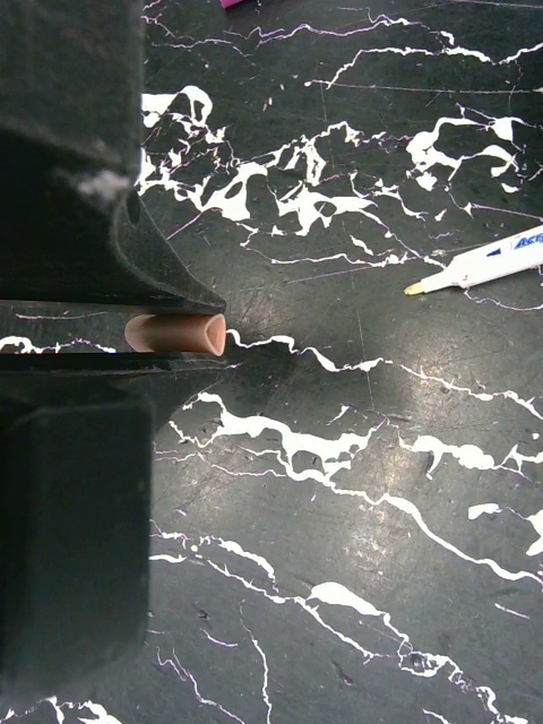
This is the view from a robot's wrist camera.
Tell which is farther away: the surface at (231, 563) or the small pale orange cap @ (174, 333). the surface at (231, 563)
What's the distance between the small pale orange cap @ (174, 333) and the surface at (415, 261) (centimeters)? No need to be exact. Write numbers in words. eleven centimetres
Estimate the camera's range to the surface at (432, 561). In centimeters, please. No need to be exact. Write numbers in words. seventeen centimetres
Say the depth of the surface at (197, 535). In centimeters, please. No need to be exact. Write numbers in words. nineteen centimetres
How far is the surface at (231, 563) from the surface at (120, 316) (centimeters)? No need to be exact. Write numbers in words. thirteen centimetres
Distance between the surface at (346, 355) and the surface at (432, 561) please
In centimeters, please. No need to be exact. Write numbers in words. eight centimetres
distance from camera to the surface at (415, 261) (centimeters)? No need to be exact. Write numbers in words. eighteen centimetres
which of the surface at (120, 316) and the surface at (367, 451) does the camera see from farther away the surface at (367, 451)
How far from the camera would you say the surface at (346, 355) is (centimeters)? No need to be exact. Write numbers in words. eighteen centimetres
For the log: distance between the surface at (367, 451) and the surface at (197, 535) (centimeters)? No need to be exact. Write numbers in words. eight centimetres
